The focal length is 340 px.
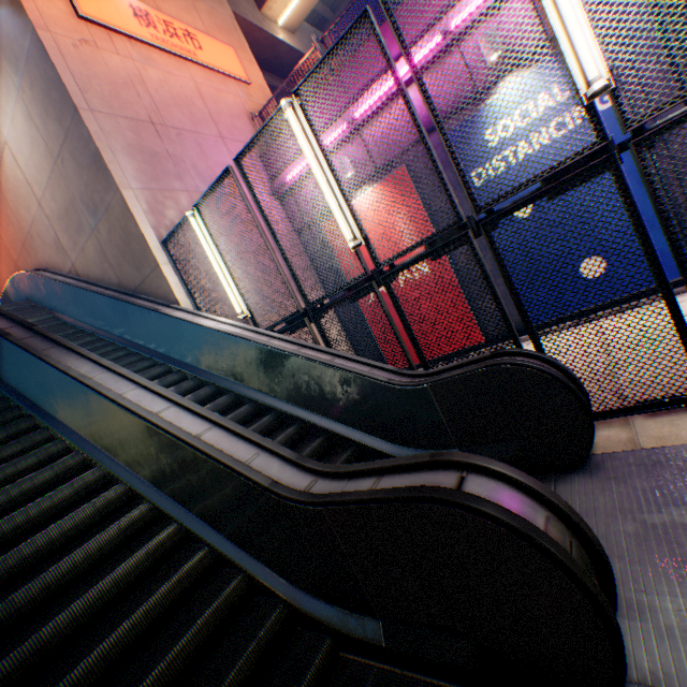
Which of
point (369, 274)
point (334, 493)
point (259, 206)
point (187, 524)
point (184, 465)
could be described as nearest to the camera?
point (334, 493)

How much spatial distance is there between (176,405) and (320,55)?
8964 mm

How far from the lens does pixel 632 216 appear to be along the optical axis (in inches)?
116

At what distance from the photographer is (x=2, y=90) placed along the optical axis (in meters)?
7.13

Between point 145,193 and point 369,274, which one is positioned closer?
point 369,274

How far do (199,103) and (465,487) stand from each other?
10216mm

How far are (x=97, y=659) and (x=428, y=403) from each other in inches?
130

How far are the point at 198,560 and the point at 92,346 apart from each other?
570 centimetres

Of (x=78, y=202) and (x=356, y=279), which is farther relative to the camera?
(x=78, y=202)

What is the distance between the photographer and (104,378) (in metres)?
3.64

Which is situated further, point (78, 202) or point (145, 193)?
point (78, 202)

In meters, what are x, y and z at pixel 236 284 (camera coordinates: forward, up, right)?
(5.73, 0.98, -1.78)

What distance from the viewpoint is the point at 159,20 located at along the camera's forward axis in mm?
8125

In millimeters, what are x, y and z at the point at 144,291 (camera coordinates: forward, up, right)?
(6789, 1029, -3936)

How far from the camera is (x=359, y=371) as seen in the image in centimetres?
409

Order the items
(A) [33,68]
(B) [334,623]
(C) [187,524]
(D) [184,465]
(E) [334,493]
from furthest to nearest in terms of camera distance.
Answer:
(A) [33,68] → (C) [187,524] → (D) [184,465] → (B) [334,623] → (E) [334,493]

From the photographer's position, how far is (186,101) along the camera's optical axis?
807 cm

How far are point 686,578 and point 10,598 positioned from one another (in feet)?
14.9

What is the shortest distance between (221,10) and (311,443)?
524 inches

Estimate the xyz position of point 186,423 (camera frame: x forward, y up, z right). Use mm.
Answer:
(3029, -705, -1387)

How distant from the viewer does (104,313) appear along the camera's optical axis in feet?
22.5

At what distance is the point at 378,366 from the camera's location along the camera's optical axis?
4285 millimetres

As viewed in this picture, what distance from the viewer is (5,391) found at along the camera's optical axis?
4.82 m
